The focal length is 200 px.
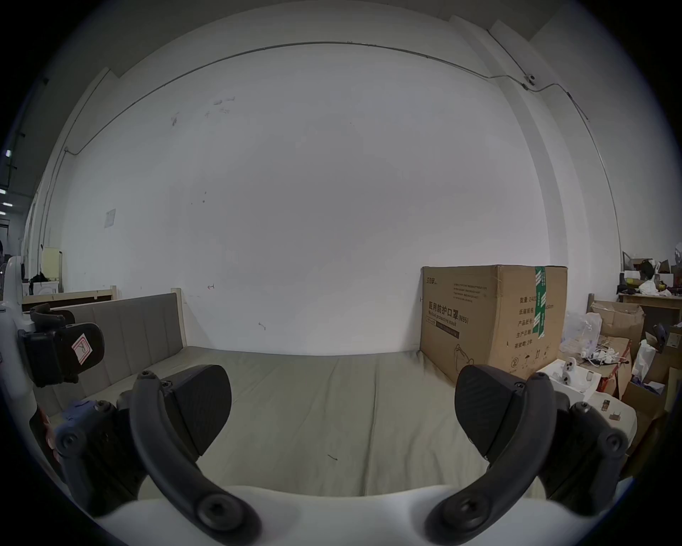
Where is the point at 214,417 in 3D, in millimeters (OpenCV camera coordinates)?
(-57, 65, 64)

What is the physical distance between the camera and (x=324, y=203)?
1090 millimetres

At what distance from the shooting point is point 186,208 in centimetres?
105.5

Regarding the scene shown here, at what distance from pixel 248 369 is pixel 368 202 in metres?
1.094

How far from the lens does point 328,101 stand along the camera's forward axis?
3.521 feet

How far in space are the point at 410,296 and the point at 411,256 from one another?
230mm

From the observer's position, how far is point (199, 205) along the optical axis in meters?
1.059

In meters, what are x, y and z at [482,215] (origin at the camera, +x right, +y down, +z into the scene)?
(0.963, -0.393, 1.118)

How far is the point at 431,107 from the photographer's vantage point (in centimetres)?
108.4

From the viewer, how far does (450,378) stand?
0.732m

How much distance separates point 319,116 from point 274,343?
58.17 inches

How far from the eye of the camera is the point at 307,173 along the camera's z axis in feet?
3.552

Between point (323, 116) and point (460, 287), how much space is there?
4.253ft

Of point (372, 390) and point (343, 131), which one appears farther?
point (343, 131)

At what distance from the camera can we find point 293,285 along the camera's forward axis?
1093 millimetres

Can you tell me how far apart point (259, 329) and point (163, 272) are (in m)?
0.828

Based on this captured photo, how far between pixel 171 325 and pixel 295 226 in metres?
0.982

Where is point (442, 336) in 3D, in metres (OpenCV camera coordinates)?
(0.487, 0.303, 0.857)

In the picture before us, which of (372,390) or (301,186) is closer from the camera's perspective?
(372,390)

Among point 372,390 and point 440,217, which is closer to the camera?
point 372,390

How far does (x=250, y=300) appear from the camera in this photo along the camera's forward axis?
42.68 inches
